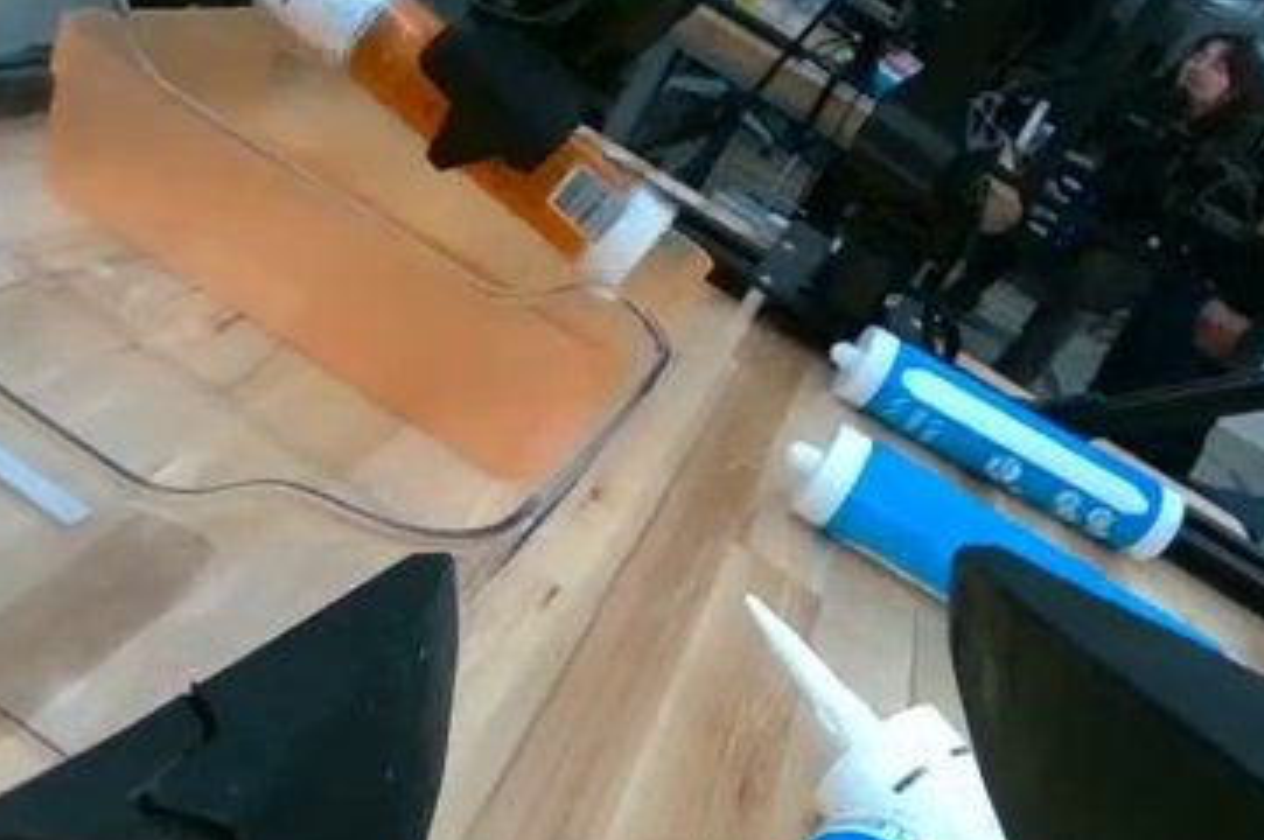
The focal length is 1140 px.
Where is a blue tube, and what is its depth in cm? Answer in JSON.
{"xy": [1080, 484], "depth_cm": 67.7}
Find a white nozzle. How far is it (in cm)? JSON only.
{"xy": [849, 715], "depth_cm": 35.4}
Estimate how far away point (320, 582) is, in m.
0.345
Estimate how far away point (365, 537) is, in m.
0.372
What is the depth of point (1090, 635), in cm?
8.3
